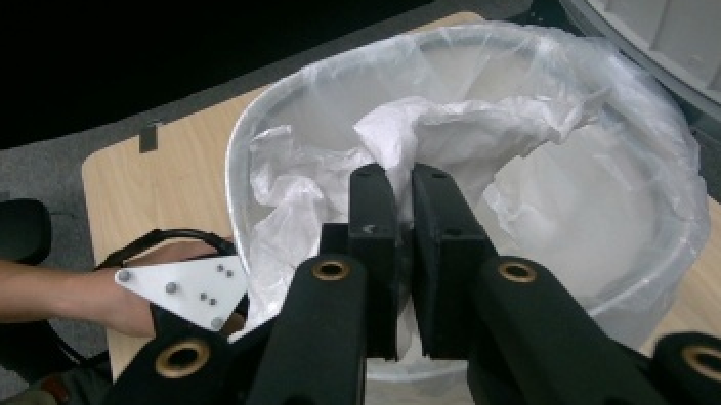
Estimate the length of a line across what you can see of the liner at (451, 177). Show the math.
Actual span ≈ 21.3 cm
Endpoints: (228, 164), (705, 193)
Span in the image = √((705 - 228)² + (193 - 164)²) = 478 px
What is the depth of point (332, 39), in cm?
151.5
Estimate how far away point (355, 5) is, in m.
1.46
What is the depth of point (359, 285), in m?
0.07
